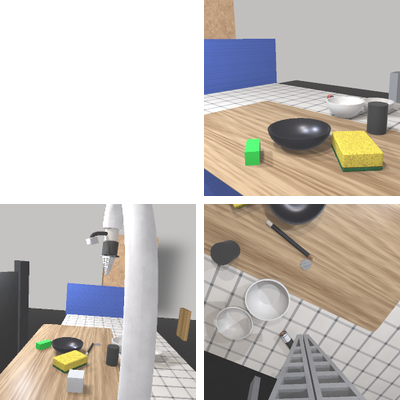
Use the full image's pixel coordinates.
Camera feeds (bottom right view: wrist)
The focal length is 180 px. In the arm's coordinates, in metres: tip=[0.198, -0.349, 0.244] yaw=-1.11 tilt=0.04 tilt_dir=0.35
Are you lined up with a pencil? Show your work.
Pencil: pixel (288, 239)
Spot straight below the gripper: (288, 261)
Gap right in the picture ≈ 0.003 m
Gap up in the picture ≈ 0.050 m
Picture right, in the arm's axes = (cos(yaw), sin(yaw)) = (cos(-1.11), sin(-1.11)) = (0.445, -0.896)
Picture up, in the arm's axes = (-sin(yaw), cos(yaw)) = (0.896, 0.445)
Move = gap right × picture right + gap up × picture up = 0.003 × (0.445, -0.896) + 0.050 × (0.896, 0.445) = (0.046, 0.020) m
Target = tip + move = (0.198, -0.349) + (0.046, 0.020) = (0.244, -0.329) m
Distance to move = √(0.046² + 0.020²) = 0.050 m
Lined up (within 0.02 m)? 0.050 ≥ 0.02, so no
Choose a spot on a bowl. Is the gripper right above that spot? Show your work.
Bowl: pixel (267, 299)
Spot straight below the gripper: (288, 261)
Gap right in the picture ≈ -0.056 m
Gap up in the picture ≈ -0.093 m
Picture right, in the arm's axes = (cos(yaw), sin(yaw)) = (cos(-1.11), sin(-1.11)) = (0.445, -0.896)
Picture up, in the arm's axes = (-sin(yaw), cos(yaw)) = (0.896, 0.445)
Move = gap right × picture right + gap up × picture up = -0.056 × (0.445, -0.896) + (-0.093) × (0.896, 0.445) = (-0.108, 0.009) m
Target = tip + move = (0.198, -0.349) + (-0.108, 0.009) = (0.090, -0.340) m
Distance to move = √((-0.108)² + 0.009²) = 0.108 m
Lined up (within 0.02 m)? 0.108 ≥ 0.02, so no
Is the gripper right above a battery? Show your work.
Battery: pixel (287, 339)
Spot straight below the gripper: (288, 261)
Gap right in the picture ≈ -0.012 m
Gap up in the picture ≈ -0.199 m
Picture right, in the arm's axes = (cos(yaw), sin(yaw)) = (cos(-1.11), sin(-1.11)) = (0.445, -0.896)
Picture up, in the arm's axes = (-sin(yaw), cos(yaw)) = (0.896, 0.445)
Move = gap right × picture right + gap up × picture up = -0.012 × (0.445, -0.896) + (-0.199) × (0.896, 0.445) = (-0.184, -0.078) m
Target = tip + move = (0.198, -0.349) + (-0.184, -0.078) = (0.014, -0.427) m
Distance to move = √((-0.184)² + (-0.078)²) = 0.200 m
Lined up (within 0.02 m)? 0.200 ≥ 0.02, so no
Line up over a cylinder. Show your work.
Cylinder: pixel (225, 251)
Spot straight below the gripper: (288, 261)
Gap right in the picture ≈ -0.122 m
Gap up in the picture ≈ 0.036 m
Picture right, in the arm's axes = (cos(yaw), sin(yaw)) = (cos(-1.11), sin(-1.11)) = (0.445, -0.896)
Picture up, in the arm's axes = (-sin(yaw), cos(yaw)) = (0.896, 0.445)
Move = gap right × picture right + gap up × picture up = -0.122 × (0.445, -0.896) + 0.036 × (0.896, 0.445) = (-0.022, 0.125) m
Target = tip + move = (0.198, -0.349) + (-0.022, 0.125) = (0.176, -0.224) m
Distance to move = √((-0.022)² + 0.125²) = 0.127 m
Already lined up (within 0.02 m)? 0.127 ≥ 0.02, so no
